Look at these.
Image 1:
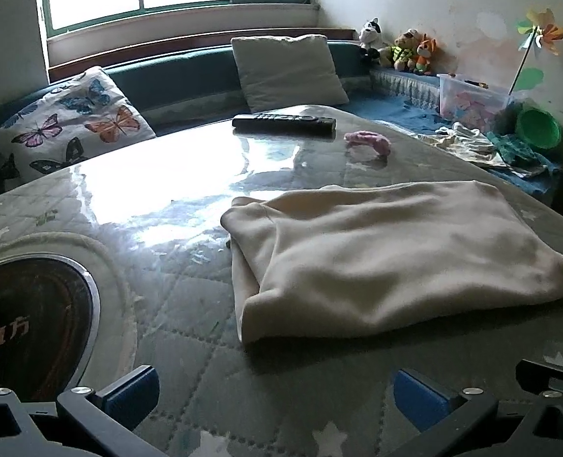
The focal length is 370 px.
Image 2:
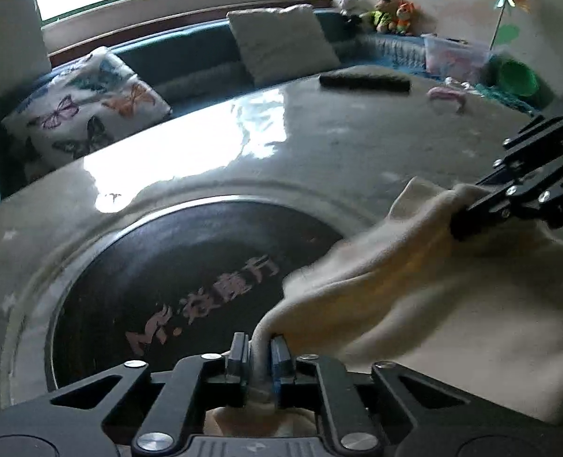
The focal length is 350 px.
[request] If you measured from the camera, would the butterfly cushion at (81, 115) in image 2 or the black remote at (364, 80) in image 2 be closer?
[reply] The black remote
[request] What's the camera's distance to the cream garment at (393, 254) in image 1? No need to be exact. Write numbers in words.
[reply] Twenty-five centimetres
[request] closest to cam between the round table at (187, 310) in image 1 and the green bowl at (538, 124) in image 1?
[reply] The round table
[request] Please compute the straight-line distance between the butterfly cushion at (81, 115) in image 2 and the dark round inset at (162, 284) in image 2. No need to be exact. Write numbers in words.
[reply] One hundred twenty-nine centimetres
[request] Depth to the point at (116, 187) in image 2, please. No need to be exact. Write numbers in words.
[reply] Thirty-six centimetres
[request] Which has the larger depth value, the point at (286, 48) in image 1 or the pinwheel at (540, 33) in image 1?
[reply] The point at (286, 48) in image 1
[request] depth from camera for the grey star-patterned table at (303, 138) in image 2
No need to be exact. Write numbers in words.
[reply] Forty-one centimetres
